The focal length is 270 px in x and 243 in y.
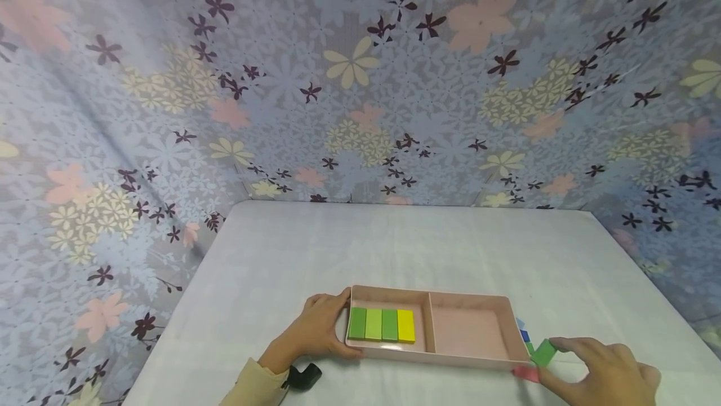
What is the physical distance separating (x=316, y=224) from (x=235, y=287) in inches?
9.91

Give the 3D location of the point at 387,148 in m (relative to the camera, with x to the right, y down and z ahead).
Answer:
(0.078, -0.132, 0.603)

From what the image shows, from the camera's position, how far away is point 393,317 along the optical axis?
20.43 inches

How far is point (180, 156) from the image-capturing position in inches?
23.29

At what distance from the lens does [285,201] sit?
0.801 metres

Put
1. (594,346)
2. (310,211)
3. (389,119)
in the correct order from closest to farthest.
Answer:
(594,346)
(389,119)
(310,211)

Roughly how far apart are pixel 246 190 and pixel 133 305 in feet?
1.240

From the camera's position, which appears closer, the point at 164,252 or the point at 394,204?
the point at 164,252

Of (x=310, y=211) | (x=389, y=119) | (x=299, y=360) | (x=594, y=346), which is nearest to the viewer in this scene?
(x=594, y=346)

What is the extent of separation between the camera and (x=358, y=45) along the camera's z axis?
42.6 centimetres

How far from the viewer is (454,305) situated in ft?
1.751

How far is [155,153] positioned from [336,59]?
406 millimetres

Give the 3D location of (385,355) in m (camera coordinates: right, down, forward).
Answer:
(0.055, 0.281, 0.451)

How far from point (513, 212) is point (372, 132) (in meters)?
0.494

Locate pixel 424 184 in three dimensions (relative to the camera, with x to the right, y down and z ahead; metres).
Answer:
(0.184, -0.050, 0.694)

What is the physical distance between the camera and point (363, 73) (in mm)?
463

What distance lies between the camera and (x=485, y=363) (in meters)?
0.451

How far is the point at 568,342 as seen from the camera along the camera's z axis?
0.396 meters

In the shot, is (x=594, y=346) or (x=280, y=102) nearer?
(x=594, y=346)

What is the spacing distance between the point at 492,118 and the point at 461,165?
5.66 inches

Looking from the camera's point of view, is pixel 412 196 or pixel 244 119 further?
pixel 412 196

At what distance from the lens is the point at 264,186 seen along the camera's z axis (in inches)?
29.49

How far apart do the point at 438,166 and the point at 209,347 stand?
0.621 meters
